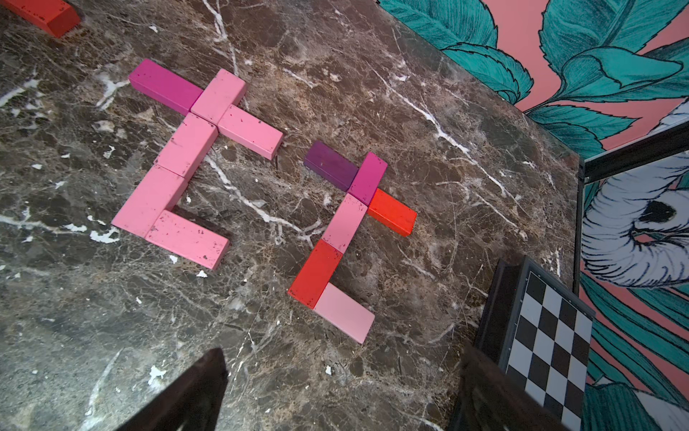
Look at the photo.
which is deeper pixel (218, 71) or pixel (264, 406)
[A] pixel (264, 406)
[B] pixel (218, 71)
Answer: [B] pixel (218, 71)
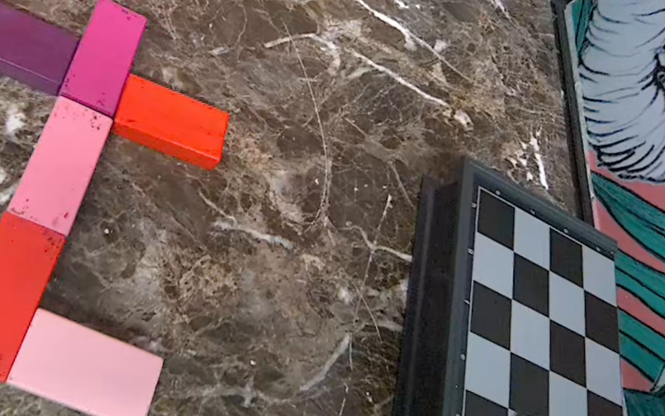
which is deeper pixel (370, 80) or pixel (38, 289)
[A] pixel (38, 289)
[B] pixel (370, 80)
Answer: [B] pixel (370, 80)
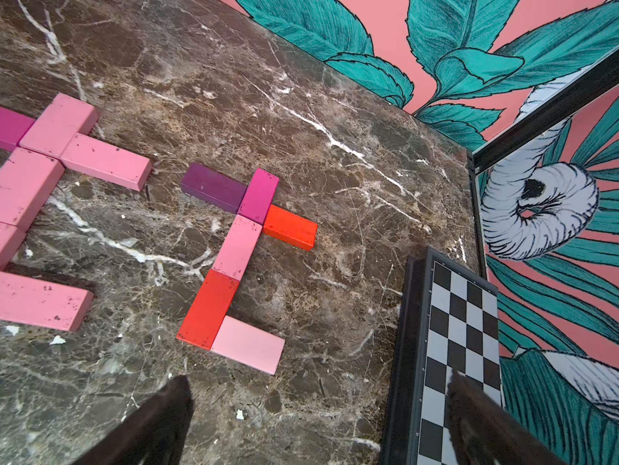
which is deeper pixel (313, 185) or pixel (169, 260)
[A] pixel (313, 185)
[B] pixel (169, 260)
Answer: [A] pixel (313, 185)
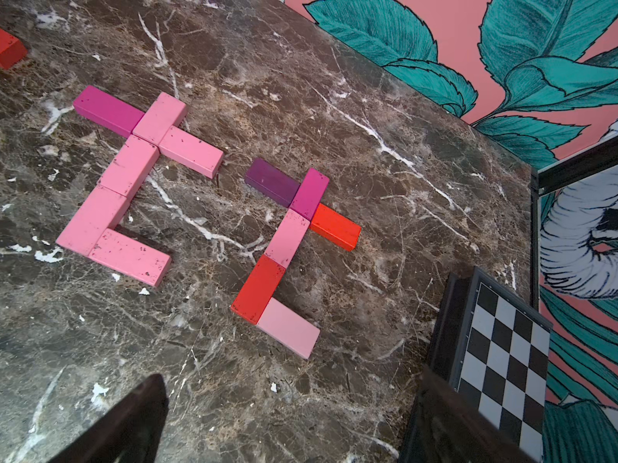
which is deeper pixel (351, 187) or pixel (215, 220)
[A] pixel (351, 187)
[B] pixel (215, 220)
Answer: [A] pixel (351, 187)
